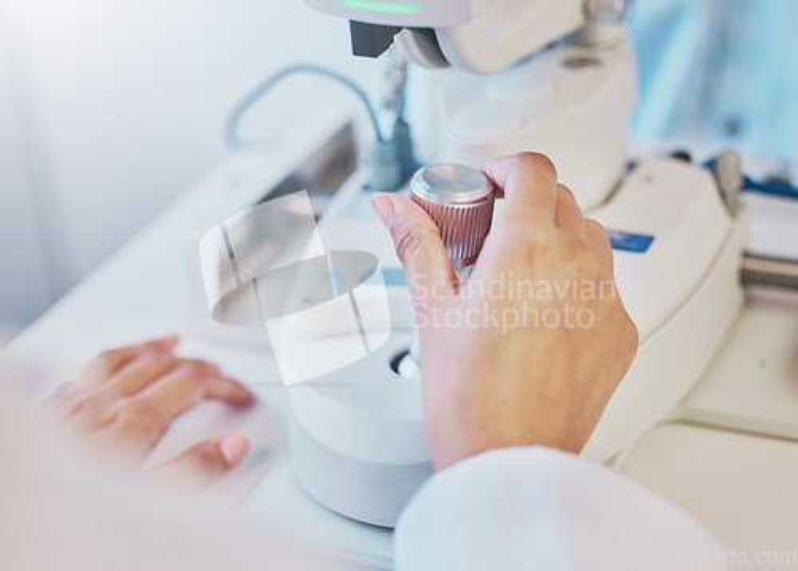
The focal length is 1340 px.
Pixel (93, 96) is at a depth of 107.6 cm.
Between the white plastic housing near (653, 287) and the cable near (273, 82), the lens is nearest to the white plastic housing.
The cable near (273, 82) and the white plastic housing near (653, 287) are 32.5 cm apart.
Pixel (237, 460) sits 63.5 cm from the camera.
